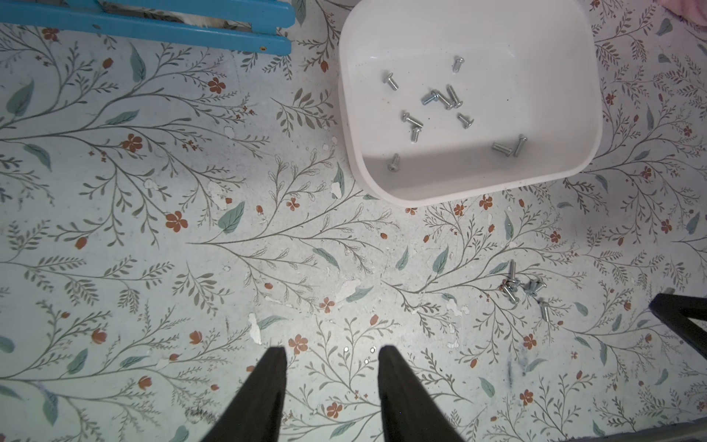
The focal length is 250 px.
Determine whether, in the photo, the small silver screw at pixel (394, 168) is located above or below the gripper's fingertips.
above
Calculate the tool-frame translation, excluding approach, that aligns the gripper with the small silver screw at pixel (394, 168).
right: 5.9 cm / up: 1.5 cm
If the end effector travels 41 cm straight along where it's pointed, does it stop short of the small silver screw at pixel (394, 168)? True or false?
false
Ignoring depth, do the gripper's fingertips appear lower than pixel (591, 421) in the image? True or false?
false
